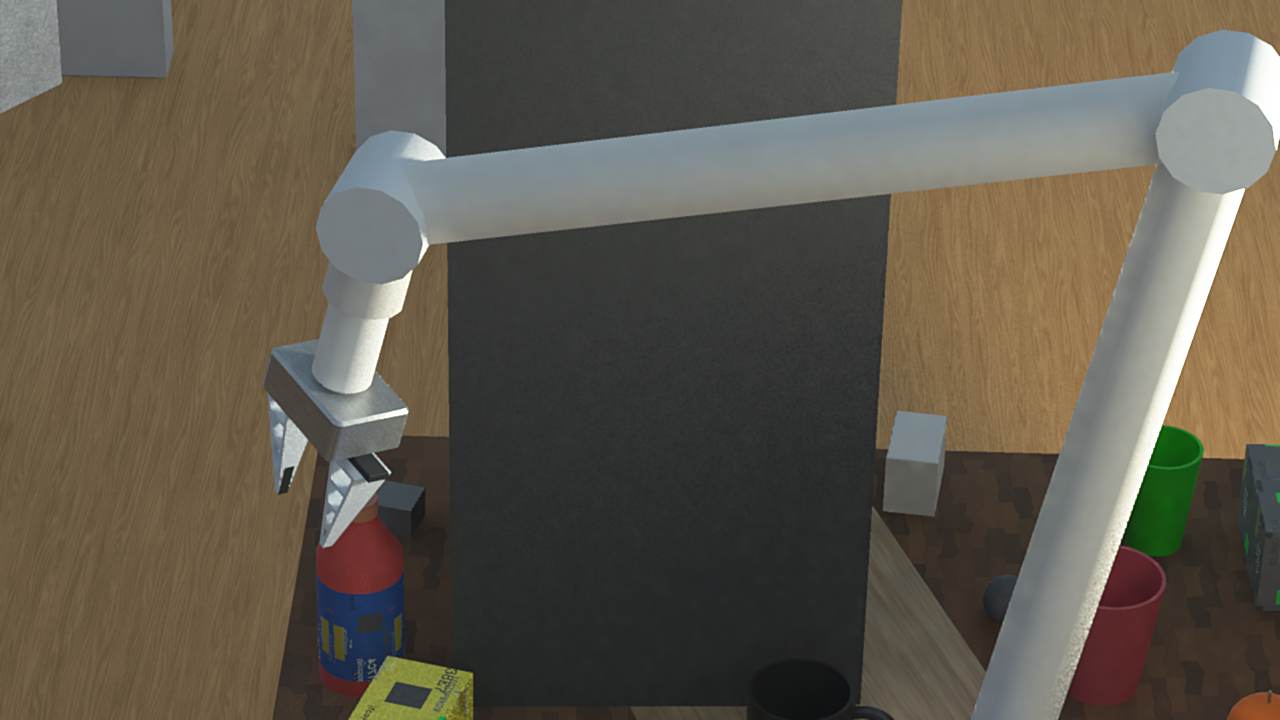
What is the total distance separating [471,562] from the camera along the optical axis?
292.4cm

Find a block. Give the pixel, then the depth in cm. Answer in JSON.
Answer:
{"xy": [915, 463], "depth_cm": 320.1}

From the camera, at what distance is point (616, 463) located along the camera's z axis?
9.448 ft

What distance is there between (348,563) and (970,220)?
6.782 ft

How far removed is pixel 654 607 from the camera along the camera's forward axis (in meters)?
2.951

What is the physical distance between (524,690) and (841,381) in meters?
0.365

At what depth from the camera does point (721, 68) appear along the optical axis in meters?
2.705

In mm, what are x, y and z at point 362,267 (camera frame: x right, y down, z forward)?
(-176, -59, 2471)

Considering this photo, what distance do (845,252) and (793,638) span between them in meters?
0.344

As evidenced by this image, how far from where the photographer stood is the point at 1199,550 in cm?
319.3

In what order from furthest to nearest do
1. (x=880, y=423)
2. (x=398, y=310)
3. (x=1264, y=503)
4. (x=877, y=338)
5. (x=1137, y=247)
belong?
(x=880, y=423), (x=1264, y=503), (x=877, y=338), (x=398, y=310), (x=1137, y=247)

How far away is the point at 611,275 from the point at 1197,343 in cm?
197.6

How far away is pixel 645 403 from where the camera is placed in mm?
2852

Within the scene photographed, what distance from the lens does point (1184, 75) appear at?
2.295 metres

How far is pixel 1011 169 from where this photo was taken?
91.99 inches

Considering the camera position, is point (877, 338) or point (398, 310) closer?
point (398, 310)

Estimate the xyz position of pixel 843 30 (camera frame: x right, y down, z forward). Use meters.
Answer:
(0.141, -0.228, 2.692)
